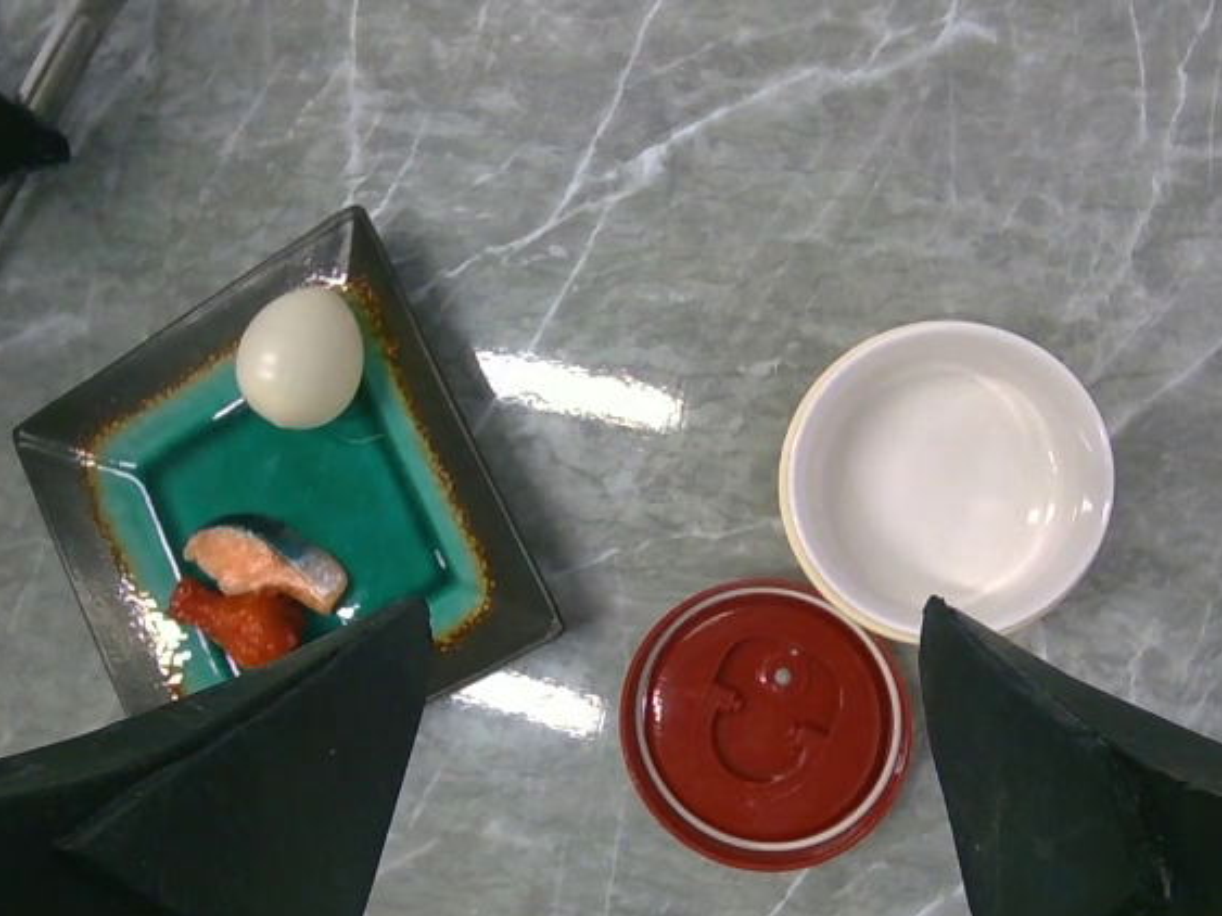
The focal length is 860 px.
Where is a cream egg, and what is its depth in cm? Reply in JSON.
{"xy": [300, 359], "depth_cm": 34.4}
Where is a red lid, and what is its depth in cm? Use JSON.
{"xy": [767, 715], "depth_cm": 35.4}
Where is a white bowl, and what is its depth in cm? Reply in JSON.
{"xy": [947, 461], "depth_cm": 33.1}
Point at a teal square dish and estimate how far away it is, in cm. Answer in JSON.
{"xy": [155, 450], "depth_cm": 39.7}
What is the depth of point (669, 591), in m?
0.367
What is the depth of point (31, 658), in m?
0.422
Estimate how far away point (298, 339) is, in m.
0.344
